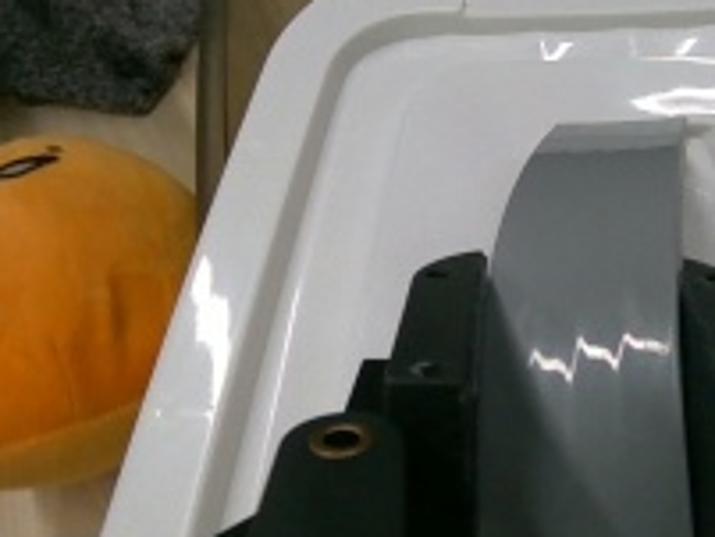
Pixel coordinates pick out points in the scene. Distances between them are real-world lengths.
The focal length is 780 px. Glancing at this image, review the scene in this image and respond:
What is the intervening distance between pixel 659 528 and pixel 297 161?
118 mm

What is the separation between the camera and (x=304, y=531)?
0.059 m

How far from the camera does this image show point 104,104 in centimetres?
48.7

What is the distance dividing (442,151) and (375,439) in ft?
0.348

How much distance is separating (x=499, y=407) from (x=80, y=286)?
0.757ft

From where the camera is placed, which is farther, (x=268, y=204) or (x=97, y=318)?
(x=97, y=318)

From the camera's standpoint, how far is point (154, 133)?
47.7cm

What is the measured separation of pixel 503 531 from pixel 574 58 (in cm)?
12.5

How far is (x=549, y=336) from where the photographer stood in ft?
0.269

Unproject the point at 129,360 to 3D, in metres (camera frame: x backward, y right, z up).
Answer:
(-0.285, -0.076, -0.032)

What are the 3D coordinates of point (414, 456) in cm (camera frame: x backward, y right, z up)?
(-7.3, 0.6, -1.8)

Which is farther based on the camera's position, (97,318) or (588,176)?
(97,318)

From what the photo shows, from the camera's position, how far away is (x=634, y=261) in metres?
0.083

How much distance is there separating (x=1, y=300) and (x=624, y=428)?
0.827 ft

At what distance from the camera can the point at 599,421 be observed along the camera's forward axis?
0.076 metres

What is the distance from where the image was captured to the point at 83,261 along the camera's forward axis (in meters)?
0.289

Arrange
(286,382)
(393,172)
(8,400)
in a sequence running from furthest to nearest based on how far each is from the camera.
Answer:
(8,400) → (393,172) → (286,382)

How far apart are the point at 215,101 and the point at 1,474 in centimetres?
14.5

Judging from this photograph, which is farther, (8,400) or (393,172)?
(8,400)

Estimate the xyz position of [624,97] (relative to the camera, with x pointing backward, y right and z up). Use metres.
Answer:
(-0.163, 0.059, 0.038)

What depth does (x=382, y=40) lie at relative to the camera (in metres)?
0.184

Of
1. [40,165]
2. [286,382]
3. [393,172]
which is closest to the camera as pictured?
[286,382]

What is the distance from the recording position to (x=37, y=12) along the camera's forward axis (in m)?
0.401
